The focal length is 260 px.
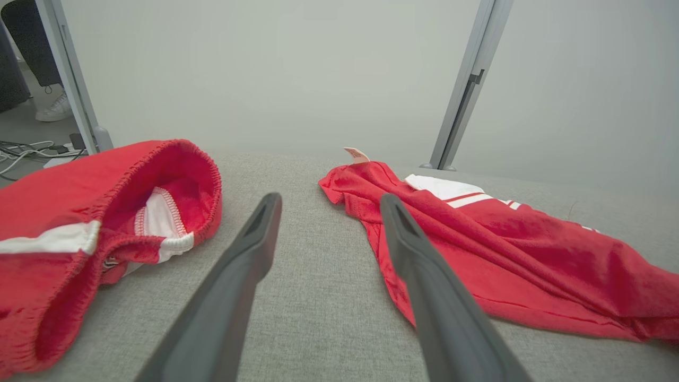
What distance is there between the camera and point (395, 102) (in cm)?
68.1

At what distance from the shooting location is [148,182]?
0.764ft

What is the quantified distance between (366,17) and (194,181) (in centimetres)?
53.6

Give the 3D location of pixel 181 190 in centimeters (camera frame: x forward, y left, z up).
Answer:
(26.0, 15.6, -0.6)

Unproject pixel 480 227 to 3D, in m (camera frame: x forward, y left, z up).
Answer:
(0.246, -0.135, -0.041)

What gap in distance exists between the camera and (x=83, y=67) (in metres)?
0.67

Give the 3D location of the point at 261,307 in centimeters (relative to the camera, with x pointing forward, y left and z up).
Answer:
(20.1, 5.8, -9.4)

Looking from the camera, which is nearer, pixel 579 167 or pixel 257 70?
pixel 257 70

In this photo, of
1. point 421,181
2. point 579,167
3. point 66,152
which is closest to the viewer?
point 421,181

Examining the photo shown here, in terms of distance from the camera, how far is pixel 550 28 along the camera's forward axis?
22.45 inches

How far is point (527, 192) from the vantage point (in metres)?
0.39

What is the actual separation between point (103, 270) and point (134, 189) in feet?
0.21

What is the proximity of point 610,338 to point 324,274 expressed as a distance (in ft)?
0.79

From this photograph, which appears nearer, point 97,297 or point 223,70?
point 97,297

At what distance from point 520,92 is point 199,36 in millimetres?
803

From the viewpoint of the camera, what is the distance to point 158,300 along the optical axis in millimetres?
198

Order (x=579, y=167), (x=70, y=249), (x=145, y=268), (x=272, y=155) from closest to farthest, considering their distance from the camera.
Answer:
(x=70, y=249) < (x=145, y=268) < (x=272, y=155) < (x=579, y=167)

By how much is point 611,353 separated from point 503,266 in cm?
9.6

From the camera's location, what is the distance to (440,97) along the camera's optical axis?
0.67 m

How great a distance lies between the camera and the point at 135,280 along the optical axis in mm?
209

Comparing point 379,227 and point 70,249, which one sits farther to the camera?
point 379,227

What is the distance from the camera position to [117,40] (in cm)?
63.2

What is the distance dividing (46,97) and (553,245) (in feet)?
6.90
